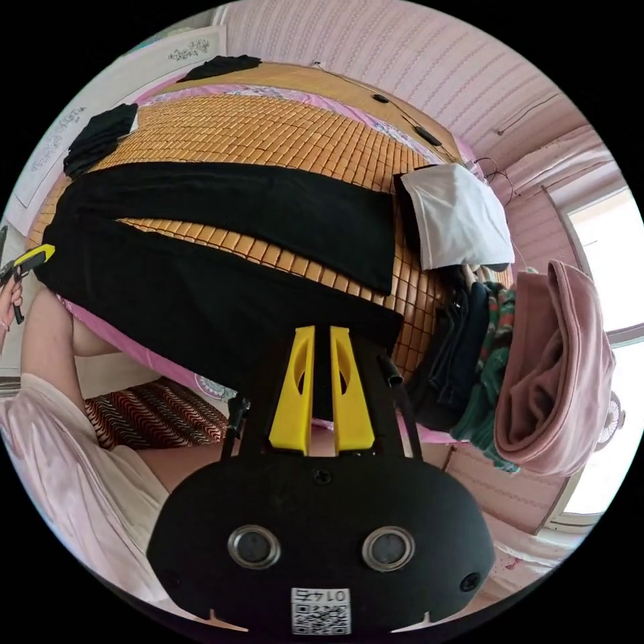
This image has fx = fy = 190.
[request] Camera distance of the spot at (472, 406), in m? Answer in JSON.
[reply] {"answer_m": 0.203}
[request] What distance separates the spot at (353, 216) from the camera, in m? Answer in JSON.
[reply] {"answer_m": 0.311}
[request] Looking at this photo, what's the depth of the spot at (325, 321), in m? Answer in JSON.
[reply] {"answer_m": 0.270}
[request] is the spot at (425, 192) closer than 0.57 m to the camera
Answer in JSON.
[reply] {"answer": true}
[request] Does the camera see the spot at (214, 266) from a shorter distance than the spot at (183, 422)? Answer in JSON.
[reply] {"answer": true}
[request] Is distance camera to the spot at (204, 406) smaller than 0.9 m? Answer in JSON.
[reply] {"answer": true}
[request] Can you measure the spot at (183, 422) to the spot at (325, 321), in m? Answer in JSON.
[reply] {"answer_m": 0.502}
